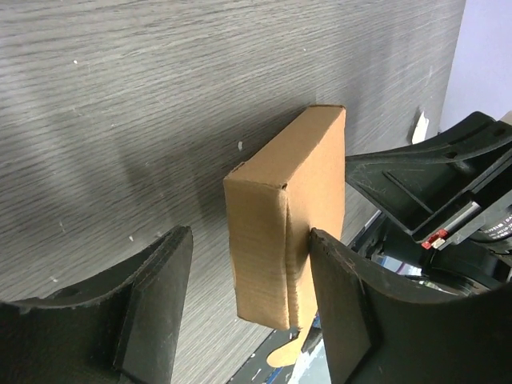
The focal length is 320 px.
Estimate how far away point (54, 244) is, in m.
0.122
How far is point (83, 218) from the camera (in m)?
0.128
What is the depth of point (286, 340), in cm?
32.1
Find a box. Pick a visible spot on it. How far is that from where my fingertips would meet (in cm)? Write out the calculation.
Where the fingertips would meet: at (249, 232), depth ≈ 14.9 cm
Box: at (286, 191), depth ≈ 12.1 cm
Ahead = object depth − fingertip depth = 12.1 − 14.9 = -2.8 cm
Right of the fingertips ≈ 1.5 cm
Down from the fingertips ≈ -1.9 cm
Total distance = √(ahead² + right² + down²) = √((-2.8)² + 1.5² + (-1.9)²) = 3.7 cm
